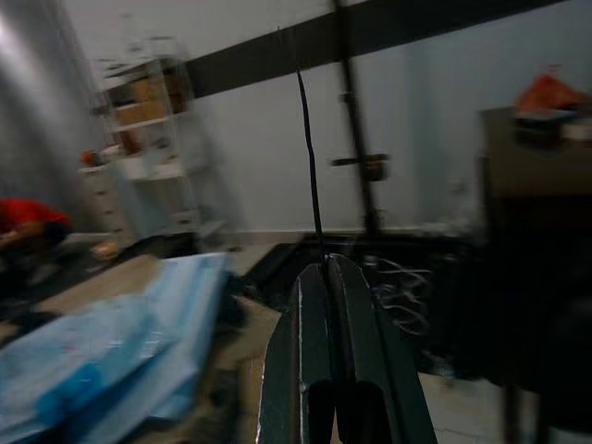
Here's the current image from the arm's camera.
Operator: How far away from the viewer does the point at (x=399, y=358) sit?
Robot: 7.1 centimeters
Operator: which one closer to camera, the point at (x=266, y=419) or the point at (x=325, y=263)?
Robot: The point at (x=266, y=419)
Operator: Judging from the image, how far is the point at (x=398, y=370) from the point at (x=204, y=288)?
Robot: 37.4 centimeters
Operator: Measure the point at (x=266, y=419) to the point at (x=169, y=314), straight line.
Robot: 37.3 centimeters
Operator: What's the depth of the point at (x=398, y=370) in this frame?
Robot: 6.8 centimeters
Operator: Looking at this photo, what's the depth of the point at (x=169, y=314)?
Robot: 40.5 centimeters
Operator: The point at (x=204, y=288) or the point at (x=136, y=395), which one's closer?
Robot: The point at (x=136, y=395)
